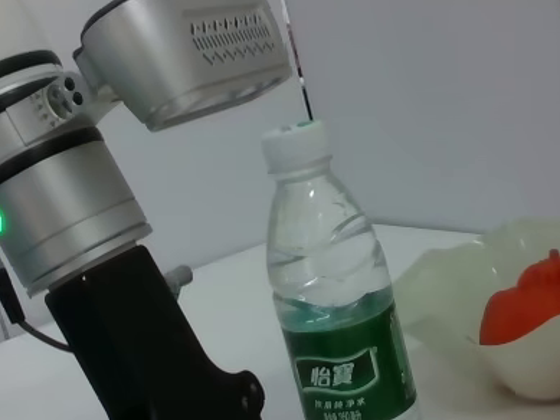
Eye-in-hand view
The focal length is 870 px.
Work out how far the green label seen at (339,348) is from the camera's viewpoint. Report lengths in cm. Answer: 41.8 cm.
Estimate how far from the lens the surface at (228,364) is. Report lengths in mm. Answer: 652 mm.
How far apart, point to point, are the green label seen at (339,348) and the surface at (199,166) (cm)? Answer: 57.0 cm.
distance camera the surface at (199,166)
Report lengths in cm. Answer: 96.4 cm.
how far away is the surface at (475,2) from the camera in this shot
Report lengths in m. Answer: 0.732 m.
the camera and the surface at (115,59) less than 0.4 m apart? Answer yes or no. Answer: Yes.
